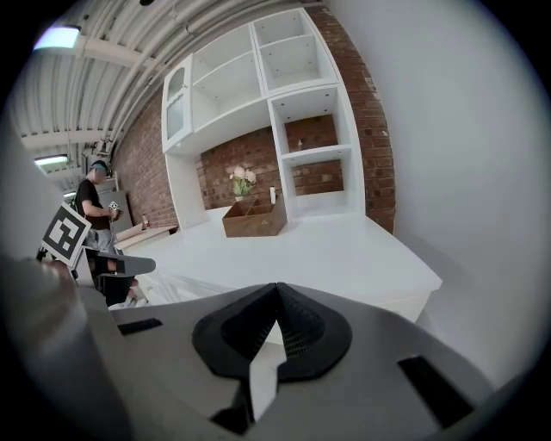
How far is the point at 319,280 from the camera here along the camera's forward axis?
182 millimetres

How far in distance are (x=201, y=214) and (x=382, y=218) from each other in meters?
1.227

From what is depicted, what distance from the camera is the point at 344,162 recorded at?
1.681 ft

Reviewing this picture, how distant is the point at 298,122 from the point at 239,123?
0.336 metres

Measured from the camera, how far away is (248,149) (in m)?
0.784

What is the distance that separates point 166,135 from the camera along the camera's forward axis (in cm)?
56.6

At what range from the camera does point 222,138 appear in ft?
2.247

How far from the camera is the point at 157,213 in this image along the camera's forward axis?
1.286 meters

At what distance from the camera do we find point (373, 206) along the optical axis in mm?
666

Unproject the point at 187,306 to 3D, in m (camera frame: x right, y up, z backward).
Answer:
(-0.054, -0.052, -0.061)

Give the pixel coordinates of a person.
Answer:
[97,215]

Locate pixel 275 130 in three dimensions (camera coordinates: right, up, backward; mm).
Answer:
(-2, 335, -432)

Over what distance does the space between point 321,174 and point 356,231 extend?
48.9 cm

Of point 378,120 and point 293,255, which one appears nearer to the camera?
point 293,255

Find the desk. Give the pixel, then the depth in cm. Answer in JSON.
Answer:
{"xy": [343, 251], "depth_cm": 24.2}

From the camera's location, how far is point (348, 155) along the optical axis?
439 millimetres

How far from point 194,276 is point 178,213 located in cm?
67.2

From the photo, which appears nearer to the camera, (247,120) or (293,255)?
(293,255)

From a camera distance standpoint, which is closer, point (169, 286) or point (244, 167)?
point (169, 286)
